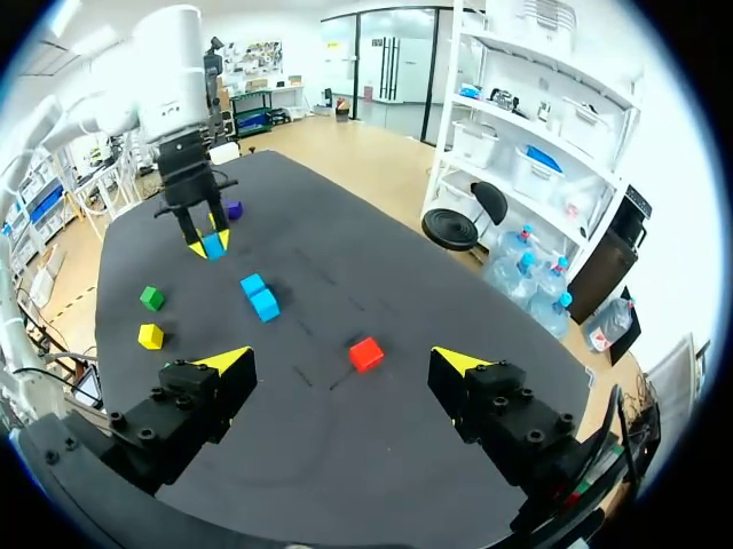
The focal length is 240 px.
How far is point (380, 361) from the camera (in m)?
0.30
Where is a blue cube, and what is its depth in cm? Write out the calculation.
Pixel: (263, 302)
Opposite edges: (258, 292), (273, 318)
Size in the image = √((273 − 258)² + (318 − 292)²) = 30 px
True size ≈ 4.3 cm
Distance = focal length × true size ÷ size in the image = 240 × 4.3 ÷ 30 = 34.4 cm
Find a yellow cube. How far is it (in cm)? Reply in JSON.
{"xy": [151, 334], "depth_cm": 26.1}
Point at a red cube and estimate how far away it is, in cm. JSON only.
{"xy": [364, 355], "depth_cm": 27.6}
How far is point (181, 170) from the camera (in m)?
0.22
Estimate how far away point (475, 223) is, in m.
1.41
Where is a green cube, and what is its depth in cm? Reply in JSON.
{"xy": [151, 297], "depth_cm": 31.0}
